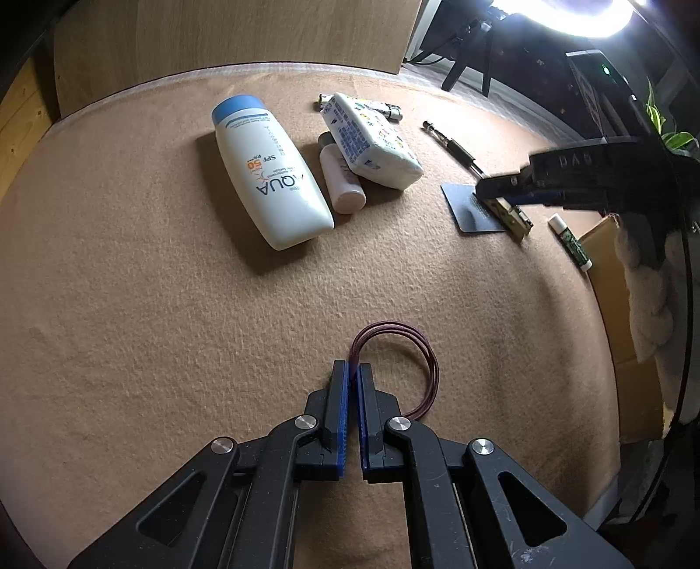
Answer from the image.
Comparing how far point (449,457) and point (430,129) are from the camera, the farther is point (430,129).
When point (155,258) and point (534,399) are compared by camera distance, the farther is point (534,399).
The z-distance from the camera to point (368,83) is 25 cm.
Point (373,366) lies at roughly 13 cm from the camera.
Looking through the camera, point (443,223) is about 18 cm away.
